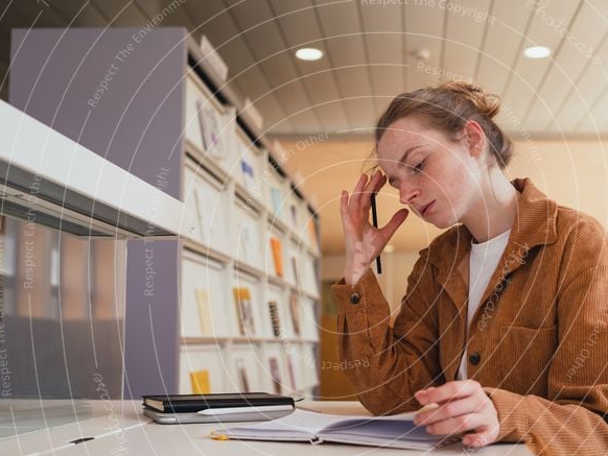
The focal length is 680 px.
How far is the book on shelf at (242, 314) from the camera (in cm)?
321.9
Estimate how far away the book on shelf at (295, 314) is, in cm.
453.1
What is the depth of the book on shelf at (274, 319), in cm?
393.7
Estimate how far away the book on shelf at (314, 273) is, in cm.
537.3
